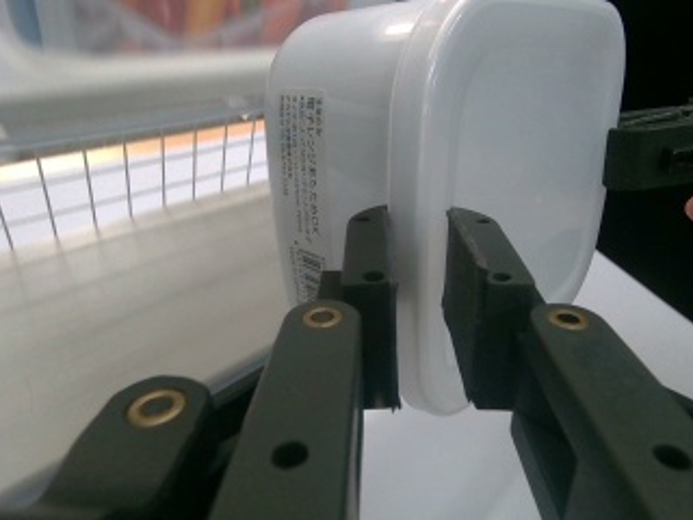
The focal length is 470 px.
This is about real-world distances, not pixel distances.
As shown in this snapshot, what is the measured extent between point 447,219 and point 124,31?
0.357 feet

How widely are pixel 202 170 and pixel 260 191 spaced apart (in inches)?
2.04

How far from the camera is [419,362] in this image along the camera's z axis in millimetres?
130

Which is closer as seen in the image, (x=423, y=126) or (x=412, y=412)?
(x=423, y=126)

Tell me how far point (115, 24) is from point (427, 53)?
93 millimetres

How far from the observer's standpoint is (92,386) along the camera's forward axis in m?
0.272

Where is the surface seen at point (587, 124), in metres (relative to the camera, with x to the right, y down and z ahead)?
(0.090, -0.050, 0.167)

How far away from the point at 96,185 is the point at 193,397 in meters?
0.369

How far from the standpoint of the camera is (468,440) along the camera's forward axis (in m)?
0.316

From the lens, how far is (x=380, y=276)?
0.288 feet

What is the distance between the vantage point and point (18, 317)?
11.52 inches

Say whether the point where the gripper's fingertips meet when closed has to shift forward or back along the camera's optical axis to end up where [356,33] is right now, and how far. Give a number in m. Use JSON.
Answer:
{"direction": "forward", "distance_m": 0.027}

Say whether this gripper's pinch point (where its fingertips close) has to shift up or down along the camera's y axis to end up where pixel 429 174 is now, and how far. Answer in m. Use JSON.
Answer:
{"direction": "up", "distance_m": 0.023}

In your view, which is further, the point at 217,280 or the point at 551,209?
the point at 217,280

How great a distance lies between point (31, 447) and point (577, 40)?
0.301m

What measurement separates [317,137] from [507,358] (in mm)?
95

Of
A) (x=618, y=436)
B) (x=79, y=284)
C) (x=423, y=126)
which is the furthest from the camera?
(x=79, y=284)

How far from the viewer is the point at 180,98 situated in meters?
0.161

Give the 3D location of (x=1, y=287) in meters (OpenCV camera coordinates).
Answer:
(-0.209, 0.017, 0.304)

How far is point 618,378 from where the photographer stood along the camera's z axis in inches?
2.38

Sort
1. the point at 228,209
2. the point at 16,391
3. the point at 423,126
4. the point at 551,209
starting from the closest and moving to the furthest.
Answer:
the point at 423,126
the point at 551,209
the point at 16,391
the point at 228,209

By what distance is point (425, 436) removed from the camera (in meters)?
0.311

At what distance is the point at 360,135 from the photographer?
133 millimetres

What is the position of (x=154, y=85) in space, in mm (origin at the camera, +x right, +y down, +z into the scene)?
(-60, -55, 154)

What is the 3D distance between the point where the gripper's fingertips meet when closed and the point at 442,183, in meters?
0.023

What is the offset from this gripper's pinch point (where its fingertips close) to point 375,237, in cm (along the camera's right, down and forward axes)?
(-1.3, -0.7, -0.9)

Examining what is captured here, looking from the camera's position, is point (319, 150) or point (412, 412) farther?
point (412, 412)
